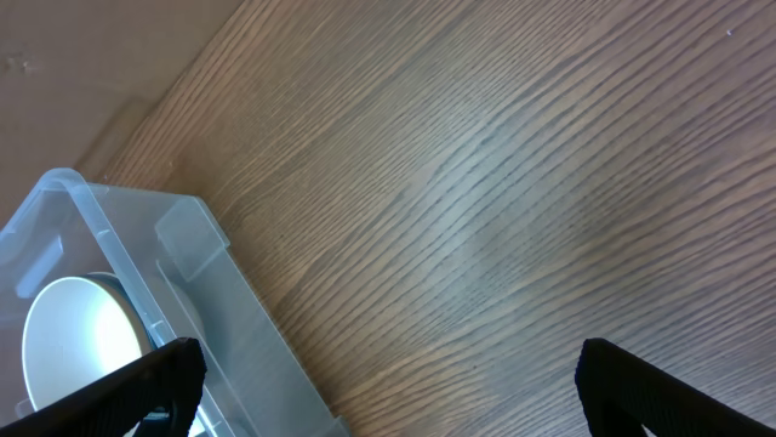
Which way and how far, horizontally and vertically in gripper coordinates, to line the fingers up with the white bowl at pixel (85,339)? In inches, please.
left by 11.7 in; down by 7.8 in

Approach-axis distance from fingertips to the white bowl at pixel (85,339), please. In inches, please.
8.9 in

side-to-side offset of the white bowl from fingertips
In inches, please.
left by 11.7 in

